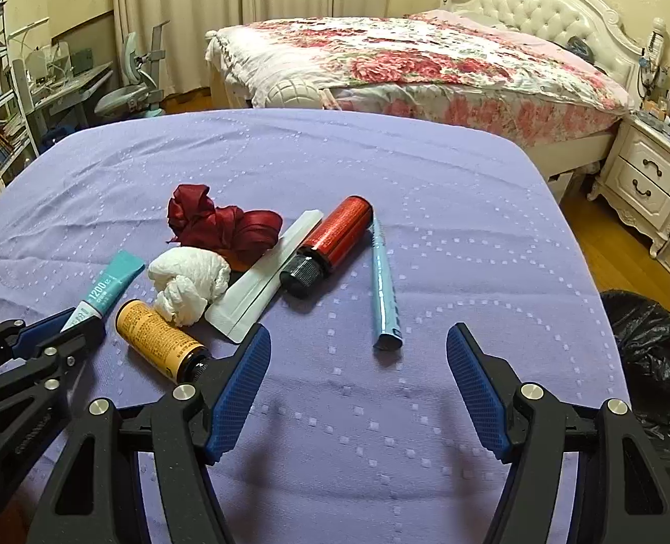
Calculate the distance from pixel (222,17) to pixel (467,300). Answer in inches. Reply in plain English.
Pixel (467,300) lies at a distance from pixel (222,17) of about 111.7 in.
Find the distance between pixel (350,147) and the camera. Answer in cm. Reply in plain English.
The camera is separated from pixel (350,147) by 28.2 cm.
